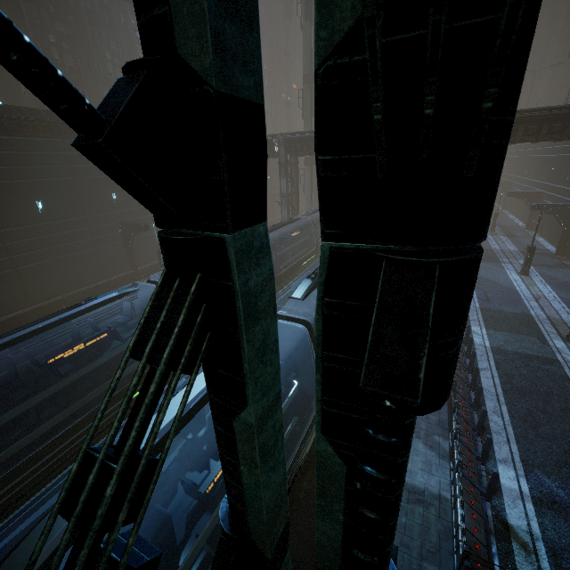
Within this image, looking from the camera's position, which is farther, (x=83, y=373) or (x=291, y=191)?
(x=291, y=191)

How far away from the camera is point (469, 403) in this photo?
36.9ft

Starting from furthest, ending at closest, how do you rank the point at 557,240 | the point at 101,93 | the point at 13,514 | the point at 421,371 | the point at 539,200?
the point at 539,200
the point at 101,93
the point at 557,240
the point at 13,514
the point at 421,371

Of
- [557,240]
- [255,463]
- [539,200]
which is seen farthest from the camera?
[539,200]

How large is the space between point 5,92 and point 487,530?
4876cm

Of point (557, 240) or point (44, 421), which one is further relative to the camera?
point (557, 240)

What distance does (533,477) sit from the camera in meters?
8.91

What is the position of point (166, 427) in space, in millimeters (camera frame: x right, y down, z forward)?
(-2063, 2480, 4945)

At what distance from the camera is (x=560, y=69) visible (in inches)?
3071

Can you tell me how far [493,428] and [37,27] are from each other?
4731cm

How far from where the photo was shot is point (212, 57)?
961mm

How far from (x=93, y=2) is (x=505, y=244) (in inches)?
2114

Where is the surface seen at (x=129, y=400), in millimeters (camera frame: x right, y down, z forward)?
(-666, 494, 1221)

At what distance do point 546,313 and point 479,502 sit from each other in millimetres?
15603

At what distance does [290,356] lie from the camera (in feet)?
30.3

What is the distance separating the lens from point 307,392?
948cm

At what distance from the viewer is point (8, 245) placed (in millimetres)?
20516

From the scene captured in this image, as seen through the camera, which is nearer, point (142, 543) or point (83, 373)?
point (142, 543)

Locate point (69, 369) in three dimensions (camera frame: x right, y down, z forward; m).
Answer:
(-6.95, 2.72, 9.20)

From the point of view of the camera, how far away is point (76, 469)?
1167mm

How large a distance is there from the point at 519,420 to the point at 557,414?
162 cm

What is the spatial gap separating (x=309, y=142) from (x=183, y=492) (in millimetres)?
28378

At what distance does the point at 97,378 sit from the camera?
12.0m
